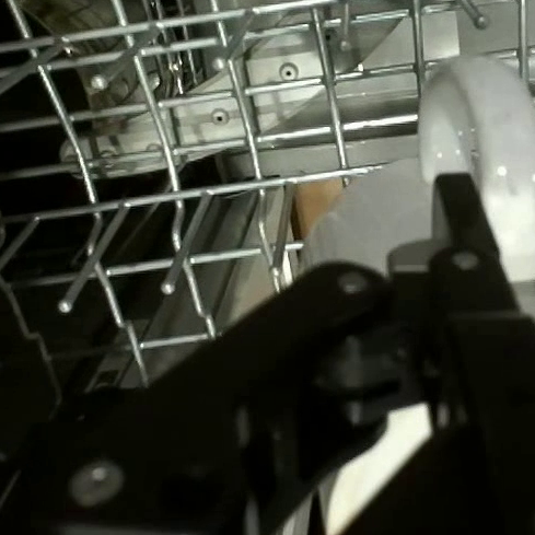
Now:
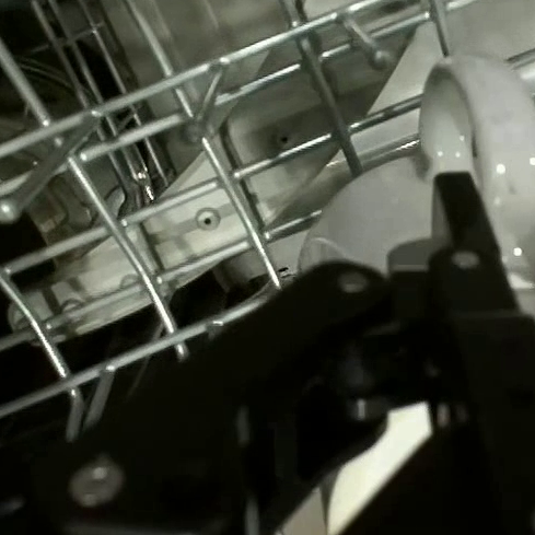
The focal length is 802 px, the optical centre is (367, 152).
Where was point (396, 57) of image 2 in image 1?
[384, 34]
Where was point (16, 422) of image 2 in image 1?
[53, 224]
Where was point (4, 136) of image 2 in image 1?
[74, 9]
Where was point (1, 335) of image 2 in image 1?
[53, 162]
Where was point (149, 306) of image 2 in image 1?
[164, 169]
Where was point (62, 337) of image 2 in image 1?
[97, 176]
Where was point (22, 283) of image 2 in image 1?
[78, 129]
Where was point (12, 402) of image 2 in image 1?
[53, 210]
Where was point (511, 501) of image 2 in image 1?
on the gripper
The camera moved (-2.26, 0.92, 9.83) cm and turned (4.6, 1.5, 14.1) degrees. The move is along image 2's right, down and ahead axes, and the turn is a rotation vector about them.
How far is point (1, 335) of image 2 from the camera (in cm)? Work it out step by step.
In image 1: (53, 162)
Lens distortion: small
Corrected for the turn = (53, 162) rotated by (-4.6, -1.5, -14.1) degrees = (46, 307)
Shift in x = 46 − 1 = 45 px
Pixels from centre = 46 − 367 = -321 px
Depth = (focal length × move right − pixels from centre × move ahead) ÷ shift = (802 × (-2.26) − (-321) × 9.83) ÷ 45 = (-1812.52 − (-3155.43)) ÷ 45 = 1342.91 ÷ 45 = 29.8 cm
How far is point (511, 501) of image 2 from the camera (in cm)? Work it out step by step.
In image 1: it moves with the camera, so can't triangulate
Depth ≈ 7.2 cm
